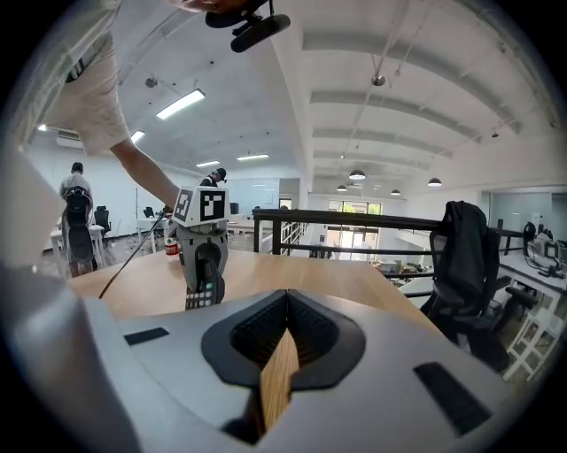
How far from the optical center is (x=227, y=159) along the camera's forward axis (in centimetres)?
616.5

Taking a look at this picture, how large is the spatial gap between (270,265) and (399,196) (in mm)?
9025

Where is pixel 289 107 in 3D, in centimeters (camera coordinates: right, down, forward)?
(3.5, -133.1, 122.4)

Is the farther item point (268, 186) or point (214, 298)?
point (268, 186)

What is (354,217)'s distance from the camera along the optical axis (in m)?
0.81

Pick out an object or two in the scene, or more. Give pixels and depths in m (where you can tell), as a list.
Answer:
- railing (354, 218): 0.803 m
- black chair (462, 266)
- calculator (205, 289): 0.218 m

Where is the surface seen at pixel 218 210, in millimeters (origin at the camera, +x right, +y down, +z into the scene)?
(-136, -31, 252)

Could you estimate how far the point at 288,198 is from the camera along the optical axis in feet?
20.82

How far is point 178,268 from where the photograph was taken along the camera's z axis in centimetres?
51.8

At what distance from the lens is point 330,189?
708.9 centimetres

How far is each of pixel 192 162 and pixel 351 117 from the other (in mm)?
7600

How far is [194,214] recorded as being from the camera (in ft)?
0.68

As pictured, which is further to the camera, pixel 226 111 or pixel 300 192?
pixel 300 192

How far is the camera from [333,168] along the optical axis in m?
6.50

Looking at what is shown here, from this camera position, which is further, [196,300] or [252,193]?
[252,193]

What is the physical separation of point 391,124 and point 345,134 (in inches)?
62.16

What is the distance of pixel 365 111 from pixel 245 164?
5378 mm

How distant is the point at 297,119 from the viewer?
1.51 meters
